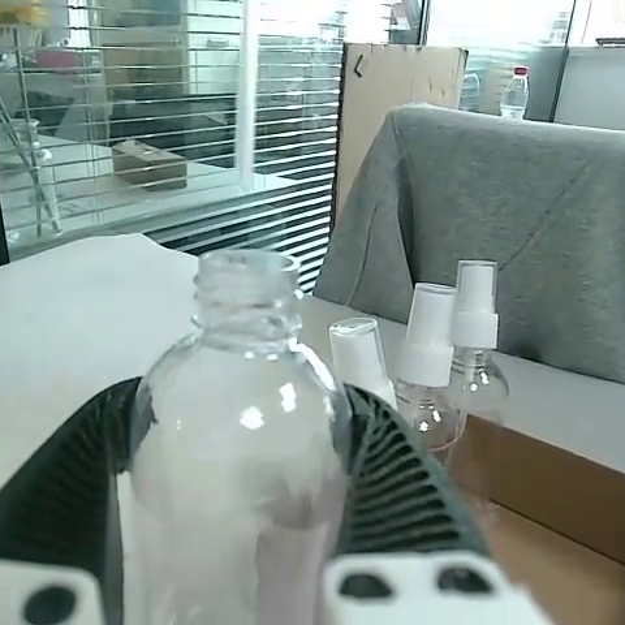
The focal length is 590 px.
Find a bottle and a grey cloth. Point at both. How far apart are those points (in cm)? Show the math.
Bottle: at (241, 413), depth ≈ 11.0 cm
Grey cloth: at (550, 201), depth ≈ 45.8 cm
Gap across the image ≈ 25.7 cm
Depth gap = 45.8 − 11.0 = 34.8 cm
Straight-line distance = √(gap across the image² + depth gap²) = √(25.7² + 34.8²) = 43.3 cm
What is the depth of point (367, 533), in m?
0.091
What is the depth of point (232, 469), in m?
0.109
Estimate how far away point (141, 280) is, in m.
0.666
